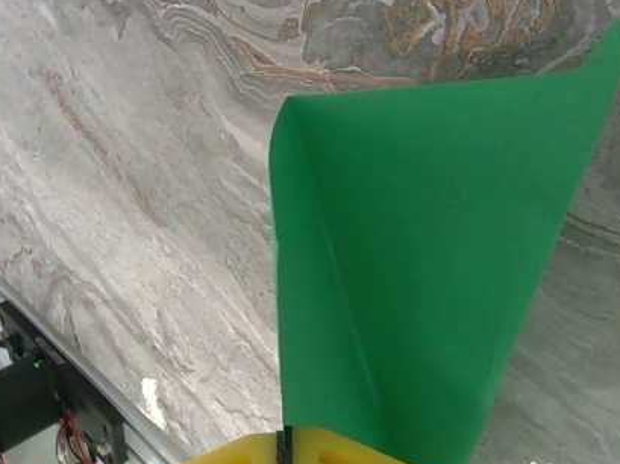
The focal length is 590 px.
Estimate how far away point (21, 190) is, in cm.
42.0
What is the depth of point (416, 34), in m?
0.158
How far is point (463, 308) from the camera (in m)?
0.165
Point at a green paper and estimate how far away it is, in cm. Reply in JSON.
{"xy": [422, 199], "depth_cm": 16.2}
